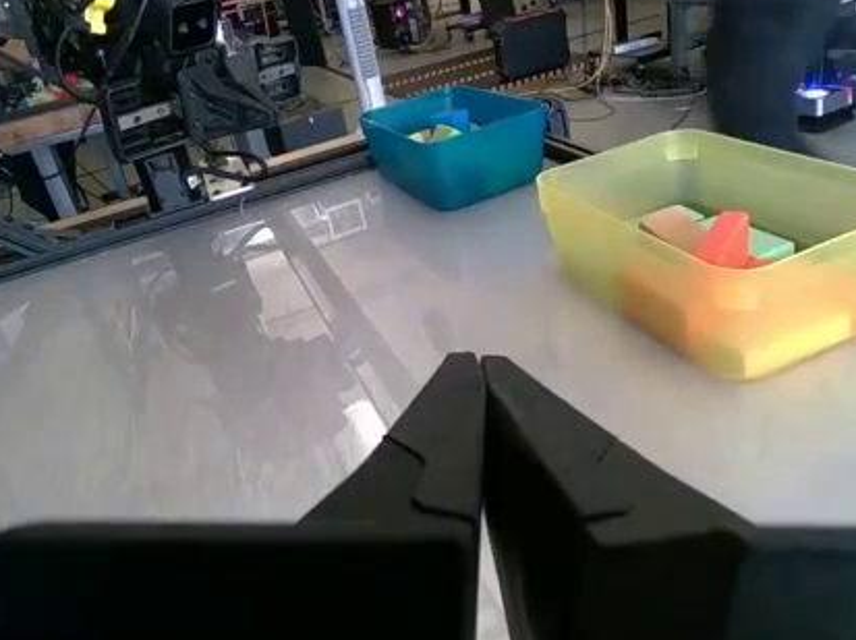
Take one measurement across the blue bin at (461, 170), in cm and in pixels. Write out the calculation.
Actual size ≈ 16.2 cm
Edges: (380, 168), (545, 122)
Size in the image = √((545 − 380)² + (168 − 122)²) = 171 px
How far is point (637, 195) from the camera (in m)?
0.469
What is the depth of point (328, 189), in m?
0.673
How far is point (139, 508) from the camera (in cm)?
31.7
